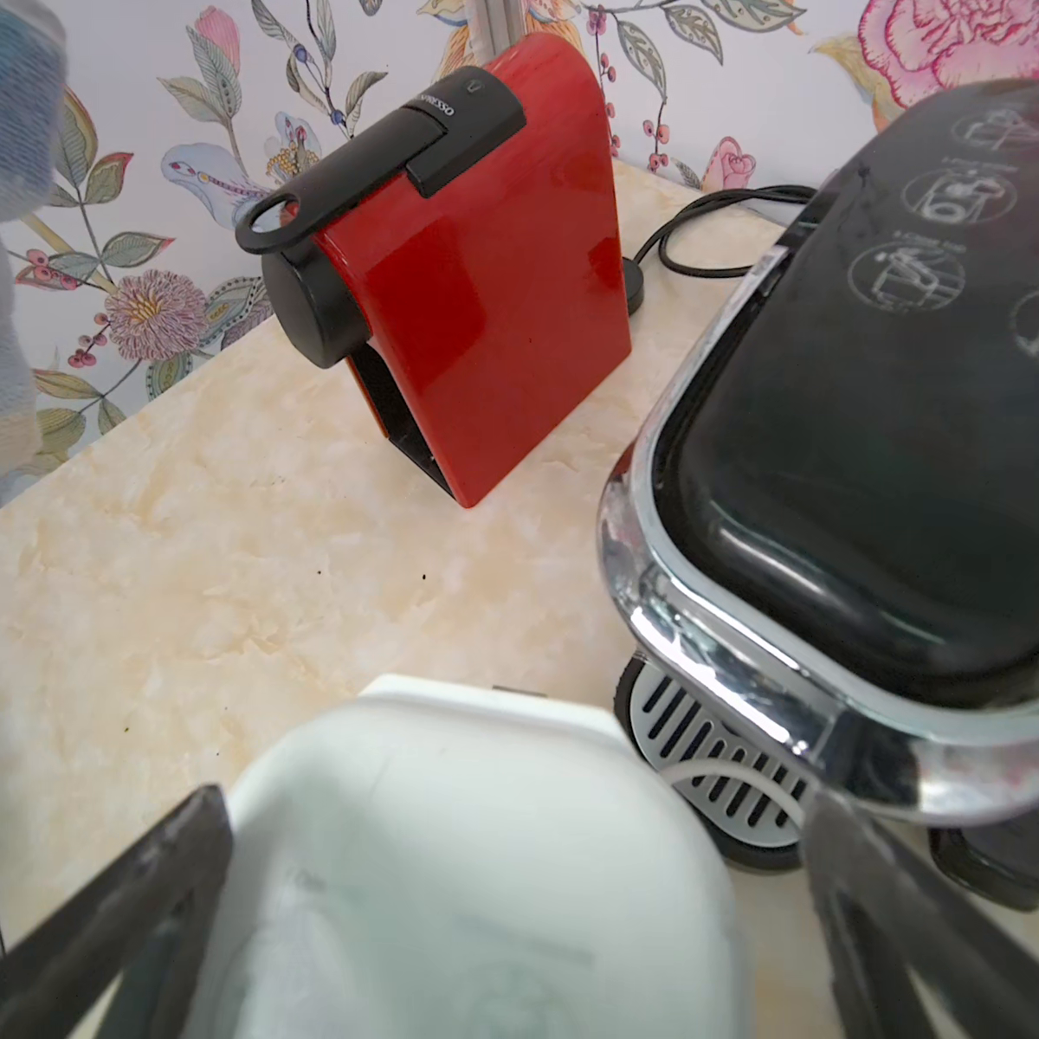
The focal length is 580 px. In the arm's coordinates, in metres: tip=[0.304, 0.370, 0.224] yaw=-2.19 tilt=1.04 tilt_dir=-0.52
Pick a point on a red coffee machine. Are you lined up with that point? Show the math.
Red coffee machine: pixel (440, 254)
Going straight down, the gripper lands at: (595, 874)
Error right in the image ≈ -0.052 m
Error up in the image ≈ 0.240 m
Image right, in the arm's axes = (cos(yaw), sin(yaw)) = (cos(-2.19), sin(-2.19)) = (-0.580, -0.814)
Image up, in the arm's axes = (-sin(yaw), cos(yaw)) = (0.814, -0.580)
Move = error right × image right + error up × image up = -0.052 × (-0.580, -0.814) + 0.240 × (0.814, -0.580) = (0.226, -0.097) m
Target = tip + move = (0.304, 0.370) + (0.226, -0.097) = (0.530, 0.273) m
Length of the move = √(0.226² + (-0.097)²) = 0.246 m
Lined up (within 0.02 m)? 0.246 ≥ 0.02, so no
